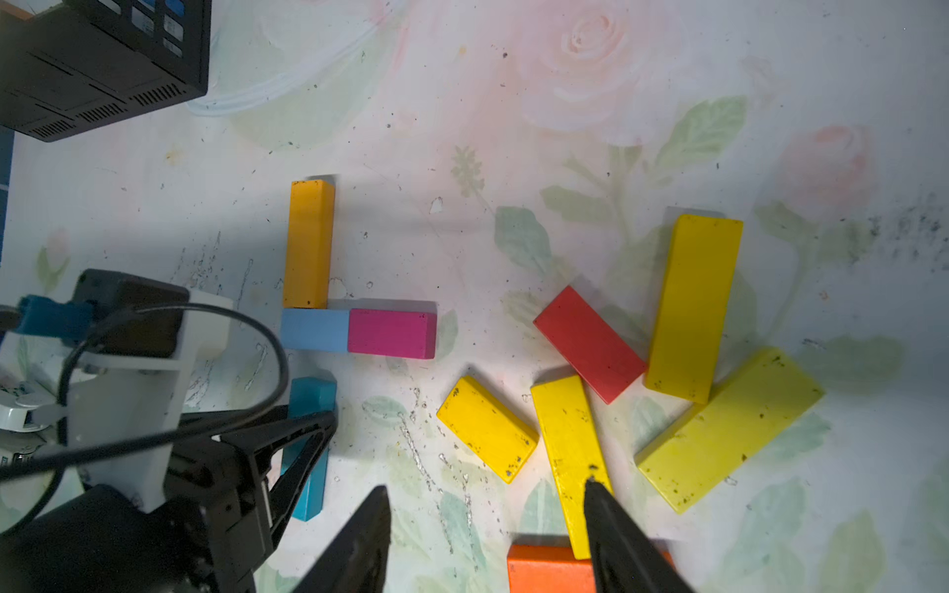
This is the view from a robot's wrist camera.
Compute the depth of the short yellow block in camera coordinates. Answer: 20.4 centimetres
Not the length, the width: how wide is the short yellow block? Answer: 3.2 centimetres
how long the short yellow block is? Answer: 5.8 centimetres
